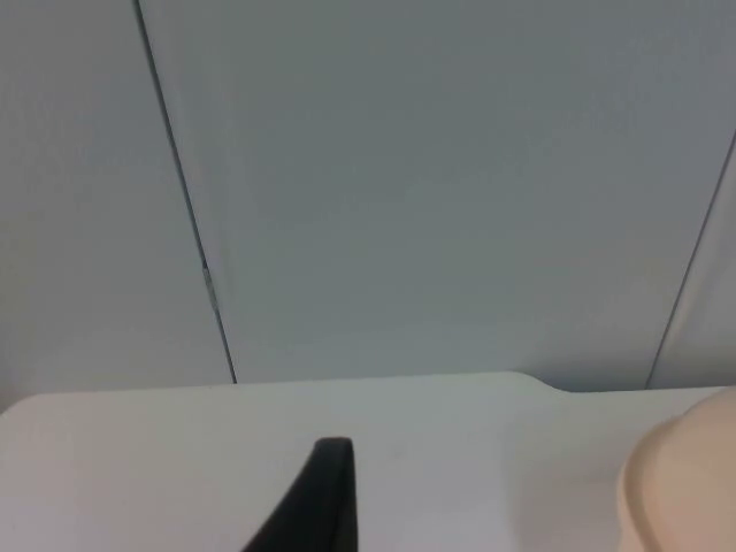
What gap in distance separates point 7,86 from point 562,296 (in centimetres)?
45.1

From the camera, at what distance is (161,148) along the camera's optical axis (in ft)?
1.640

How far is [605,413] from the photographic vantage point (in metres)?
0.632

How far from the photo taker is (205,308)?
603mm

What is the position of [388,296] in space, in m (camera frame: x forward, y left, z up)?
(0.602, -0.013, -0.006)

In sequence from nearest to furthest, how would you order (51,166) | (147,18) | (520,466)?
(147,18), (51,166), (520,466)

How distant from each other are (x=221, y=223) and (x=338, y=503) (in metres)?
0.471

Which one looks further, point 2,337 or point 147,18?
point 2,337

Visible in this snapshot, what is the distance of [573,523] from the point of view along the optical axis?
0.551 metres

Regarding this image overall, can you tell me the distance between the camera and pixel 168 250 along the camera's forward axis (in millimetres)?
559

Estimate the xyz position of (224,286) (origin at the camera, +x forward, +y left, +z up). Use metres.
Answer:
(0.588, 0.123, 0.002)

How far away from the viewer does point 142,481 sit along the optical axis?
1.930 ft

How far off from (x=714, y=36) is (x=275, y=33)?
284 millimetres

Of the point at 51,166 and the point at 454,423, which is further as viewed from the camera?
the point at 454,423

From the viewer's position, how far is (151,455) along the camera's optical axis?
607 mm

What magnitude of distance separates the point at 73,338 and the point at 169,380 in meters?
0.092

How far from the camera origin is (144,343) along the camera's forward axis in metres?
0.627

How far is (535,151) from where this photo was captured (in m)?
0.514

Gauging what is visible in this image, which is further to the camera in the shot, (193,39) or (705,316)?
(705,316)

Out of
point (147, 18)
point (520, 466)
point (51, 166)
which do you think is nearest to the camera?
point (147, 18)

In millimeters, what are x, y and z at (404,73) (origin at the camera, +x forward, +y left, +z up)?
(469, -21, 143)

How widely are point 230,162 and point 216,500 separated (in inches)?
10.65

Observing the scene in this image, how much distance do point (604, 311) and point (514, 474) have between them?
0.540 feet
